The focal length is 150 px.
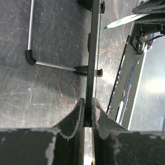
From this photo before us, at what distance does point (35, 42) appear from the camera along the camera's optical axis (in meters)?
0.256

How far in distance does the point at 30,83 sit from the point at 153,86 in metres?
0.520

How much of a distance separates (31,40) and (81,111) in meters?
0.190

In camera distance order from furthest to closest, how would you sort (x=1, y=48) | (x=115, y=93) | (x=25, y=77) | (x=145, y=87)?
(x=145, y=87), (x=115, y=93), (x=25, y=77), (x=1, y=48)

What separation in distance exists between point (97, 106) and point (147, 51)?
1.736ft

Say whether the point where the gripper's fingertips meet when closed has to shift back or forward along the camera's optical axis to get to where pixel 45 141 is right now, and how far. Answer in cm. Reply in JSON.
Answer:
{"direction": "back", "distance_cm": 11.3}

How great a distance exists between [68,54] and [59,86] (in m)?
0.068

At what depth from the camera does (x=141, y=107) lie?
1.713 feet

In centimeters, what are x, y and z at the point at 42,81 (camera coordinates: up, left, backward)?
(0.1, 6.9, -26.5)

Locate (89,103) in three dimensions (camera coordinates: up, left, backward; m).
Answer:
(-0.018, -0.006, -0.124)

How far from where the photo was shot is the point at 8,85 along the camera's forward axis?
22.7 cm

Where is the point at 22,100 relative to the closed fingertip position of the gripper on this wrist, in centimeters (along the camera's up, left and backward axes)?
(-0.9, 10.1, -9.1)

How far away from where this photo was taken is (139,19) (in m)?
0.244

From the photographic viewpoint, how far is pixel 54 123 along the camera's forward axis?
0.279m

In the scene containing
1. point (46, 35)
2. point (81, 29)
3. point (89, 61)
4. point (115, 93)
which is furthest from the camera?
point (115, 93)

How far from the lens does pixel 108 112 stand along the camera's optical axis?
0.393 meters

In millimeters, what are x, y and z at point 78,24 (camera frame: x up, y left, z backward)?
(126, 7, -325)

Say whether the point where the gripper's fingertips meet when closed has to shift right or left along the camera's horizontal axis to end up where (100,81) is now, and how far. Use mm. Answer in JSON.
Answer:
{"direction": "right", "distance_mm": 39}

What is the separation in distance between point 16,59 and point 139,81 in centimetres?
41.1

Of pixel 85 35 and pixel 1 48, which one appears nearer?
pixel 1 48

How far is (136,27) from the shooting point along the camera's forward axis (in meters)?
0.487

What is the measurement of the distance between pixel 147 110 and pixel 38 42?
0.473m

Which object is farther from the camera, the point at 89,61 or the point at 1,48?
the point at 1,48

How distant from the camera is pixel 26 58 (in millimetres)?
246

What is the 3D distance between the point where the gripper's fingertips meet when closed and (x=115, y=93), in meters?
0.283

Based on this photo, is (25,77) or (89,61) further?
(25,77)

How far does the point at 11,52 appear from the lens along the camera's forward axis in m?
0.230
